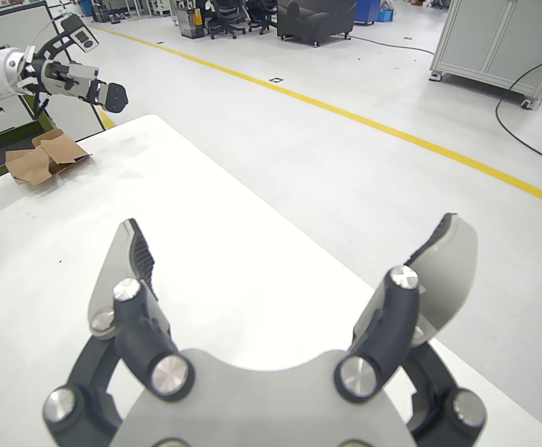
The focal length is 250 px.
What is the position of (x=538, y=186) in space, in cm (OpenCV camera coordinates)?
(156.6, -20.6, 127.5)

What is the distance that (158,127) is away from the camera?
2.030ft

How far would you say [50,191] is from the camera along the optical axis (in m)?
0.49

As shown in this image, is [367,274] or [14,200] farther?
[367,274]

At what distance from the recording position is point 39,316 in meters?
0.34

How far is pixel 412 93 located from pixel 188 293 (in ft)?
8.31

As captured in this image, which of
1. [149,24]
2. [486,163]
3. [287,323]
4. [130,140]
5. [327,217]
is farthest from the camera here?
[149,24]

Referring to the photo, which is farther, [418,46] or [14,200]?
[418,46]

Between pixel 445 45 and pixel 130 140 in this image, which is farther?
pixel 445 45

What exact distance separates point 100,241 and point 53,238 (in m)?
0.09

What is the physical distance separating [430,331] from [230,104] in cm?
210.7

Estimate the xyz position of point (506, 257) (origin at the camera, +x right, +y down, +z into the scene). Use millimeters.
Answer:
(1041, 156, 1018)

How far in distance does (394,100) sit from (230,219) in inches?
85.81

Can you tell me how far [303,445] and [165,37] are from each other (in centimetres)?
321.0

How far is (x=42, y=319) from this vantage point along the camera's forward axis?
1.114ft

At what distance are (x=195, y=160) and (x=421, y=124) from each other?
72.96 inches

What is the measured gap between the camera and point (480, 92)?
2.07m

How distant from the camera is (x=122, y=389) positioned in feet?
0.94

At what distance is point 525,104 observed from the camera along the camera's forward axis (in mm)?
1852

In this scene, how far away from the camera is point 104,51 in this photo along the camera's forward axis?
2.14 metres

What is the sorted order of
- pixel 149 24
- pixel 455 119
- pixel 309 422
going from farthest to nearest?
pixel 149 24, pixel 455 119, pixel 309 422

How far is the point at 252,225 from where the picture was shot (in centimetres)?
41.8

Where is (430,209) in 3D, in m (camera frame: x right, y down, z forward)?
(0.818, -0.073, 1.216)
